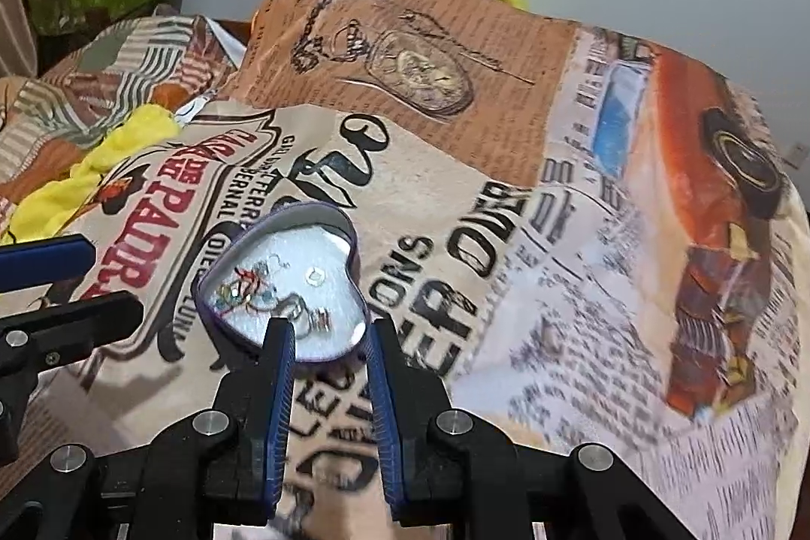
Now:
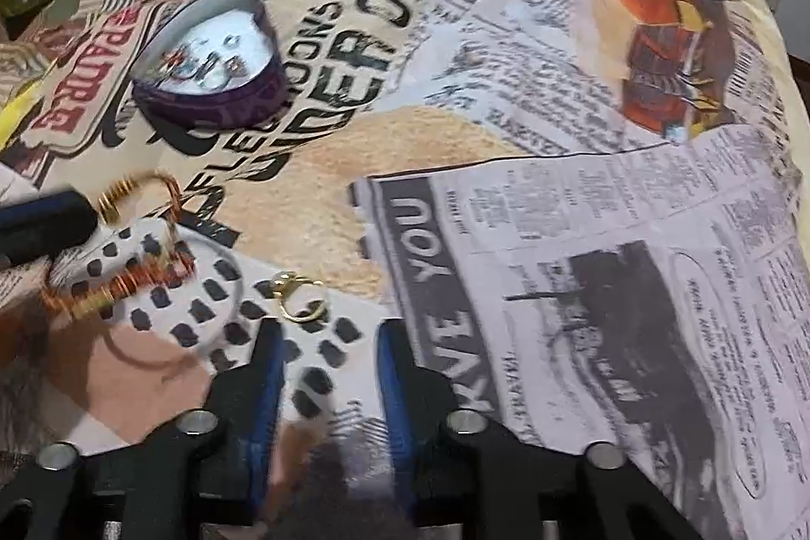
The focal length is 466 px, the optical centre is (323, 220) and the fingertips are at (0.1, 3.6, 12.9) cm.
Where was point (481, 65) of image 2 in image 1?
[559, 358]
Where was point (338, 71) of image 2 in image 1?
[418, 329]
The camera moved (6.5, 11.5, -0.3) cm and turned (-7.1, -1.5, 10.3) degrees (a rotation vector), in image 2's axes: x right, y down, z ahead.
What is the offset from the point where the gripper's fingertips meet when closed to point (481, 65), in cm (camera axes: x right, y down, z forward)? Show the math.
Match in image 1: (559, 358)
Lens distortion: too large to triangulate
Depth by eye ≈ 25.1 cm
Right of the camera ≈ 9.3 cm
Down from the camera ≈ -9.1 cm
Offset = (right, down, depth) − fingertips = (9.3, -9.1, 25.1) − (0.1, 3.6, 12.9) = (9.2, -12.7, 12.2) cm
Between the fingers? no
